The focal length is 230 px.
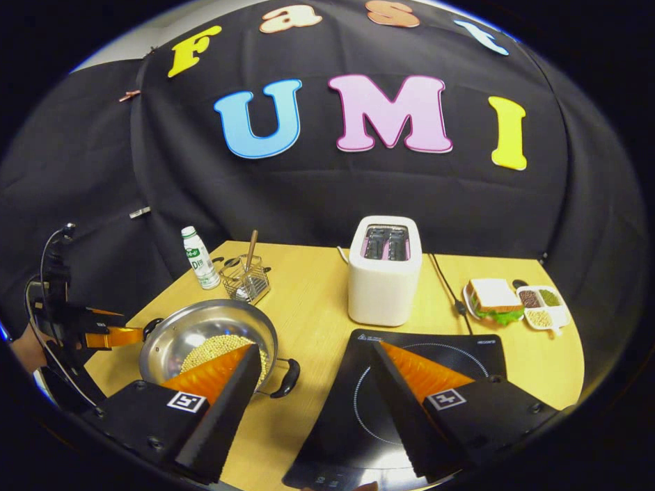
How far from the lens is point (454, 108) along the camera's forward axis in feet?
1.694

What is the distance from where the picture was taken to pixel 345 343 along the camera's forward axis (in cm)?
40.8

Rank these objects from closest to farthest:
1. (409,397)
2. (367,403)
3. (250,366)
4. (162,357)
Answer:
(409,397)
(250,366)
(367,403)
(162,357)

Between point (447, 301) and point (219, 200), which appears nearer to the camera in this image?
point (447, 301)

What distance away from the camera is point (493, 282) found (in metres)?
0.427

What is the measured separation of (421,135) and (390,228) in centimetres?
39.7

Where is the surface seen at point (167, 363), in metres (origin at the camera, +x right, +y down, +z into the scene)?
(-0.297, 0.252, 0.289)

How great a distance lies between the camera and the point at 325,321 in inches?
18.63

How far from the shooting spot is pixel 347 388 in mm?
267

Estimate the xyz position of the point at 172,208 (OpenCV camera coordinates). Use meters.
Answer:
(-0.718, -0.200, 0.869)

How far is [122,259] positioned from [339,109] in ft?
3.666

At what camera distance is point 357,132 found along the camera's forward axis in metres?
0.639

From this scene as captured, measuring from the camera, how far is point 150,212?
2.794ft

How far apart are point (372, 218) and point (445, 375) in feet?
1.745

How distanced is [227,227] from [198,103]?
63.9 cm

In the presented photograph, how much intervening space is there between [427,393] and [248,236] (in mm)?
928

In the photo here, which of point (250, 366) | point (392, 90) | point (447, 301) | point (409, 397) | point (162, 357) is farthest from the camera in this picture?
point (392, 90)

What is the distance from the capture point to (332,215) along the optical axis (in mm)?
808

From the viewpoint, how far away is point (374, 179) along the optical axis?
0.712m

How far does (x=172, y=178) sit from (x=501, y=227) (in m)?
1.402

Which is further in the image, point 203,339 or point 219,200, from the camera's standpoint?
point 219,200

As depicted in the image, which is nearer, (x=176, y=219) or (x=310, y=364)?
(x=310, y=364)

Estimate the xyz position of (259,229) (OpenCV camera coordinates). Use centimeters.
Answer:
(-27.5, -7.3, 88.9)
